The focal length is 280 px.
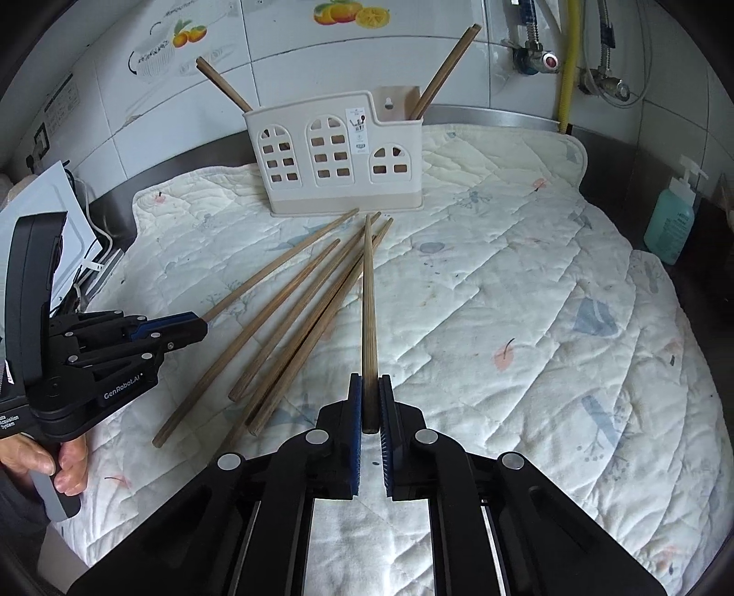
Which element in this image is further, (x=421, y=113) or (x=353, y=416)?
(x=421, y=113)

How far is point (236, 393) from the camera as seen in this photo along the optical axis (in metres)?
0.165

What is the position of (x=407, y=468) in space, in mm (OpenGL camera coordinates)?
(12, -45, -71)

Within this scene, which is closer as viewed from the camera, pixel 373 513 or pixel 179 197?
pixel 373 513

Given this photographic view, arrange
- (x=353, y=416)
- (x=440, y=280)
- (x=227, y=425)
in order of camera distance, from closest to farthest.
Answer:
(x=353, y=416)
(x=227, y=425)
(x=440, y=280)

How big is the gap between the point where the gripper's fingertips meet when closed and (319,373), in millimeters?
53

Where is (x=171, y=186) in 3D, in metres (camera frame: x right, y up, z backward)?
(-0.327, 0.212, -0.358)

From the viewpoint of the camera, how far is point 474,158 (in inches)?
12.78

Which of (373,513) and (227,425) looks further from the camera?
(227,425)

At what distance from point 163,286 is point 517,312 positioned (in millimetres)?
353

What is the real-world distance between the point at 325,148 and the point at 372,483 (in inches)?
11.55

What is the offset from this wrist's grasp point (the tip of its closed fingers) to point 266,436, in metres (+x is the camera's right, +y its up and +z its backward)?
(-0.059, -0.036, -0.017)

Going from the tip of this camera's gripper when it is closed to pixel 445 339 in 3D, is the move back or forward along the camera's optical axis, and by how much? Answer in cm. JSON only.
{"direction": "forward", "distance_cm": 5.2}

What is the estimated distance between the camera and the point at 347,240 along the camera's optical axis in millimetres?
273

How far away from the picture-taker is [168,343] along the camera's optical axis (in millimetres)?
155

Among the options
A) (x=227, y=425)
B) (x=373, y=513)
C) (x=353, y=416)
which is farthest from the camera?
(x=227, y=425)

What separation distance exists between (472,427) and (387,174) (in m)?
0.254

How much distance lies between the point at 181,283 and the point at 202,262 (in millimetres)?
37

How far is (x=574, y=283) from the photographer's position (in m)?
0.199

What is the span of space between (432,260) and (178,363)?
9.07 inches

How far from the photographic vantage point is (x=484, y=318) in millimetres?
188

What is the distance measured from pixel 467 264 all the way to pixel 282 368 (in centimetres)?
17.0

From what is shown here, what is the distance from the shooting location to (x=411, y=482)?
67mm

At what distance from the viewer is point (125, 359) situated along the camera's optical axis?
4.45 inches

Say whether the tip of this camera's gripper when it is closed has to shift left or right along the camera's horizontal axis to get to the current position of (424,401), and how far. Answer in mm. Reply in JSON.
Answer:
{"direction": "right", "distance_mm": 32}

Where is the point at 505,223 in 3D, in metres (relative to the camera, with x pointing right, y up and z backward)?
(0.153, 0.096, -0.272)

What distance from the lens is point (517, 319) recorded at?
0.184m
